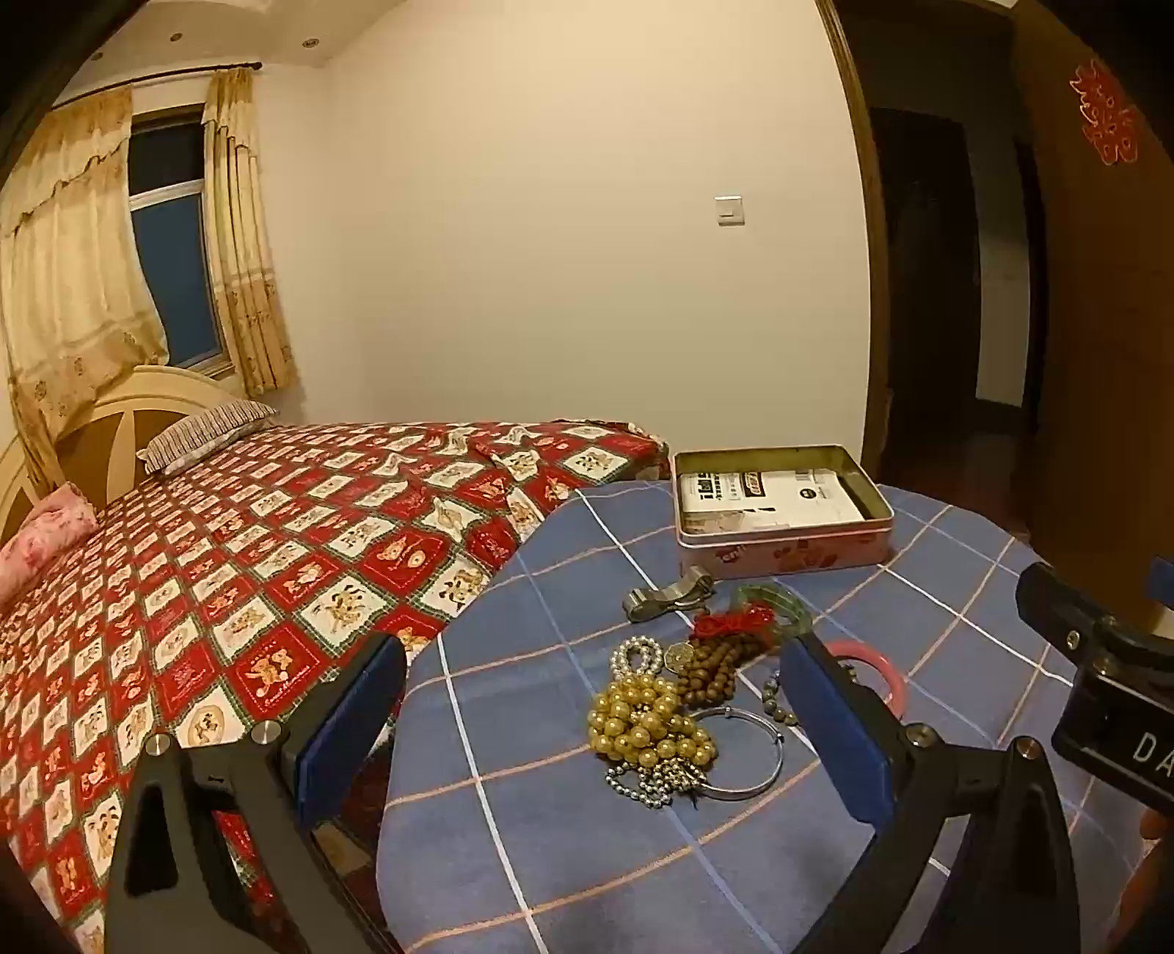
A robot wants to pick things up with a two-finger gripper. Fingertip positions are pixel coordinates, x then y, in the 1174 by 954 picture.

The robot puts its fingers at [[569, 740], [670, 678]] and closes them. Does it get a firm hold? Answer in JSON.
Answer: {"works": true}

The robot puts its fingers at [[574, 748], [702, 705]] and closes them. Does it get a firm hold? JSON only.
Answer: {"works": true}

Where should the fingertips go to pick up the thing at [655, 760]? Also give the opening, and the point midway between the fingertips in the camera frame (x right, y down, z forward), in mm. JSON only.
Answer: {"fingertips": [[610, 778], [683, 680]], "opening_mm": 82, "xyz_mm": [35, 130, 243]}

